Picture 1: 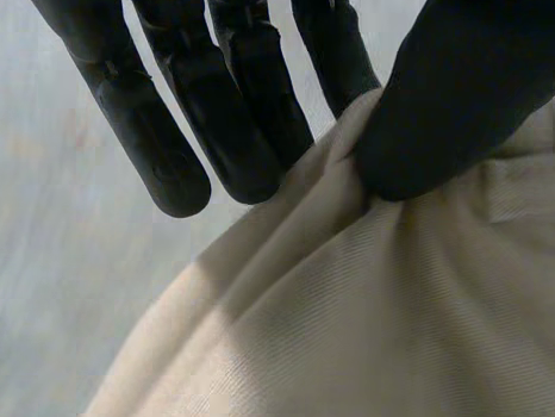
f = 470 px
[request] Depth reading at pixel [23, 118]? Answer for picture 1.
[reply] 52.4 centimeters
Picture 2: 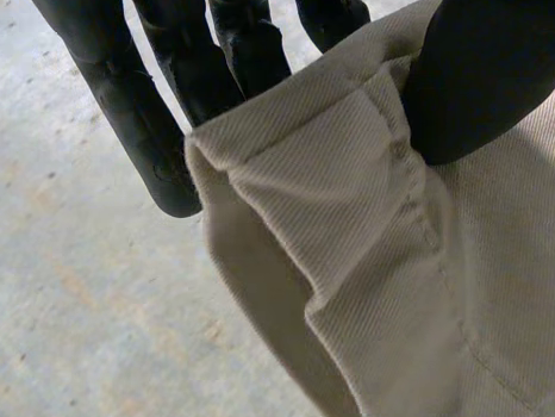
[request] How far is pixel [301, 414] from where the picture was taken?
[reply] 63.6 centimeters
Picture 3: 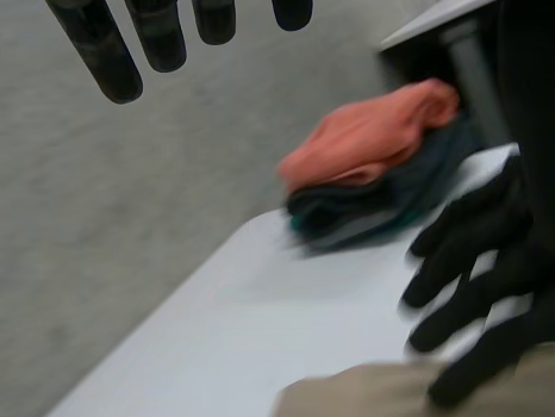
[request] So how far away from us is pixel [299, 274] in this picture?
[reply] 61.1 centimeters
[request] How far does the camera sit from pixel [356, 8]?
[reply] 159.2 centimeters
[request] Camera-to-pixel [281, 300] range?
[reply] 57.0 centimeters
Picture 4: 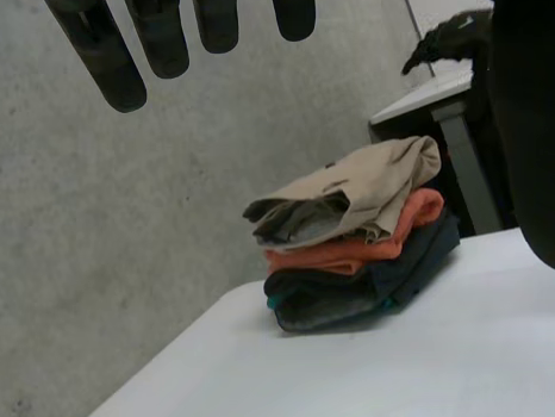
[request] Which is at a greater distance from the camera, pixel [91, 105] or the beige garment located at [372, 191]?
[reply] Pixel [91, 105]
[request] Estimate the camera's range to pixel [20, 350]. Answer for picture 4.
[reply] 64.4 centimeters
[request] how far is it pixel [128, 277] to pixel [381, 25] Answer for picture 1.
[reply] 44.7 centimeters
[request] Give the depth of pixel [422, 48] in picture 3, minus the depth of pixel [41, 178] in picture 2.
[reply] 105.6 centimeters
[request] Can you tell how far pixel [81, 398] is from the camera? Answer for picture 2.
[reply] 63.9 centimeters
